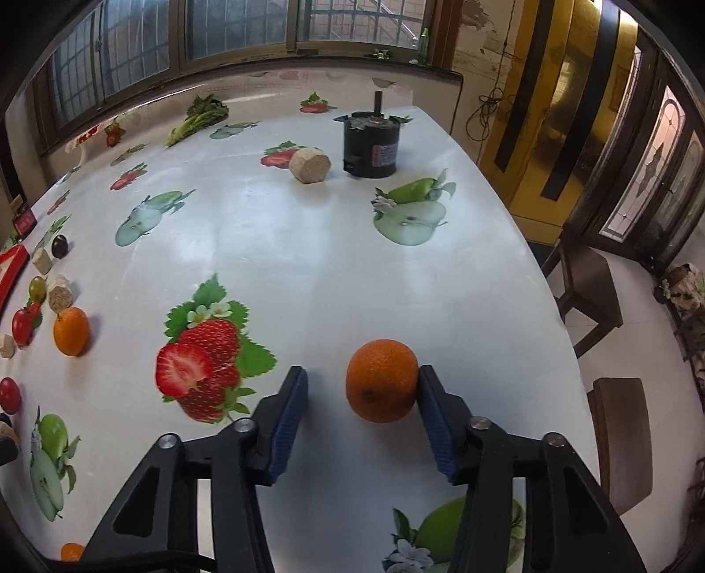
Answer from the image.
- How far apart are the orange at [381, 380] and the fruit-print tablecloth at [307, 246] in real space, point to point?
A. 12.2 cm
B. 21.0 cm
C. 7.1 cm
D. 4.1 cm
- A
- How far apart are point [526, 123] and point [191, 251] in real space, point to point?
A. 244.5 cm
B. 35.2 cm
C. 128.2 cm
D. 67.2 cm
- C
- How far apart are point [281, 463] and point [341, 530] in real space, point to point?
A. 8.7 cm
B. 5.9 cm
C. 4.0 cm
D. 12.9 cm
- B
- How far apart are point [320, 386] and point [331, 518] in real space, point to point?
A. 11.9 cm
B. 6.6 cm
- B
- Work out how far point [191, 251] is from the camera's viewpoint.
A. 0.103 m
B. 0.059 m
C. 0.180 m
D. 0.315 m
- C
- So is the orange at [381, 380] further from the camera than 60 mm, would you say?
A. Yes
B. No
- A
